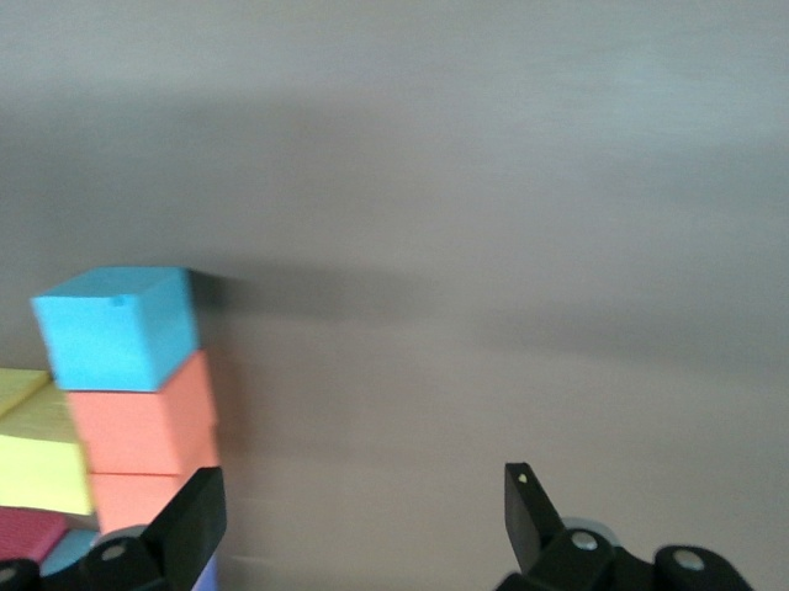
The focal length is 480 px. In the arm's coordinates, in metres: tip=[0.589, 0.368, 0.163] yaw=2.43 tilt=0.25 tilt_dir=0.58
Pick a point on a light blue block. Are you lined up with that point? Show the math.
Light blue block: pixel (118, 329)
Spot straight below the gripper: (395, 299)
Error right in the image ~ -0.153 m
Error up in the image ~ 0.004 m
Image right, in the arm's axes = (cos(yaw), sin(yaw)) = (cos(2.43), sin(2.43)) = (-0.757, 0.653)
Image up, in the arm's axes = (-sin(yaw), cos(yaw)) = (-0.653, -0.757)
Move = error right * image right + error up * image up = -0.153 * (-0.757, 0.653) + 0.004 * (-0.653, -0.757) = (0.113, -0.103) m
Target = tip + move = (0.589, 0.368) + (0.113, -0.103) = (0.702, 0.265) m
Length of the move = sqrt(0.113**2 + (-0.103)**2) = 0.153 m
Lined up (within 0.02 m)? 0.153 >= 0.02, so no
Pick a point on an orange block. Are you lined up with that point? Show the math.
Orange block: pixel (132, 431)
Spot straight below the gripper: (395, 299)
Error right in the image ~ -0.159 m
Error up in the image ~ -0.065 m
Image right, in the arm's axes = (cos(yaw), sin(yaw)) = (cos(2.43), sin(2.43)) = (-0.757, 0.653)
Image up, in the arm's axes = (-sin(yaw), cos(yaw)) = (-0.653, -0.757)
Move = error right * image right + error up * image up = -0.159 * (-0.757, 0.653) + (-0.065) * (-0.653, -0.757) = (0.163, -0.055) m
Target = tip + move = (0.589, 0.368) + (0.163, -0.055) = (0.752, 0.313) m
Length of the move = sqrt(0.163**2 + (-0.055)**2) = 0.172 m
Lined up (within 0.02 m)? 0.172 >= 0.02, so no
